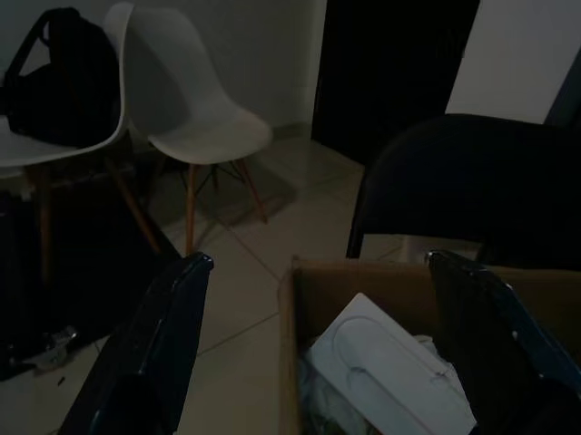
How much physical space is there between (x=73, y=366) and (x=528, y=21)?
1.151 meters

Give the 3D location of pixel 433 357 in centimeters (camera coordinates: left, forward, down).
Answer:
(-15.3, 41.3, 15.8)

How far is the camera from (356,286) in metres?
0.460

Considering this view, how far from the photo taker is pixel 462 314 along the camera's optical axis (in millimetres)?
88

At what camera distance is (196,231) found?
1.407 m

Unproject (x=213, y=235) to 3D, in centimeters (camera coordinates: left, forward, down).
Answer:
(30.7, 139.9, 7.3)

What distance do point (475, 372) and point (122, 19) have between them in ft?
4.086

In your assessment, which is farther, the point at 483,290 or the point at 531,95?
the point at 531,95

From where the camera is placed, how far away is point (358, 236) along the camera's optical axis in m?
0.545

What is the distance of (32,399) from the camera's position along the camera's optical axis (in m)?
0.843

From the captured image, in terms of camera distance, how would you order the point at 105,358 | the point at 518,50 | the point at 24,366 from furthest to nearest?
the point at 24,366
the point at 518,50
the point at 105,358

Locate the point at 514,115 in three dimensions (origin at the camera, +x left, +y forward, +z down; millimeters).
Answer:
(-323, 550, -148)

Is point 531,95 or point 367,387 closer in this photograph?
point 367,387

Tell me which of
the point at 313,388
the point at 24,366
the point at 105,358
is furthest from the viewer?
the point at 24,366

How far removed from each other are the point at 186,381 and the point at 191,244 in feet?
4.126

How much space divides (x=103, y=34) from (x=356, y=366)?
1.123m

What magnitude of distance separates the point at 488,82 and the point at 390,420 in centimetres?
49.2

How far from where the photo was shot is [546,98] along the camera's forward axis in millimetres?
518

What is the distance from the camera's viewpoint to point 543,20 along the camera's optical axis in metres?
0.494

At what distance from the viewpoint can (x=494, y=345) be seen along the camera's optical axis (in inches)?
2.95

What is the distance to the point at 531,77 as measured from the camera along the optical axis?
522mm

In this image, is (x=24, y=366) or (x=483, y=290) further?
(x=24, y=366)

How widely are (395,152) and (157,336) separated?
20.08 inches
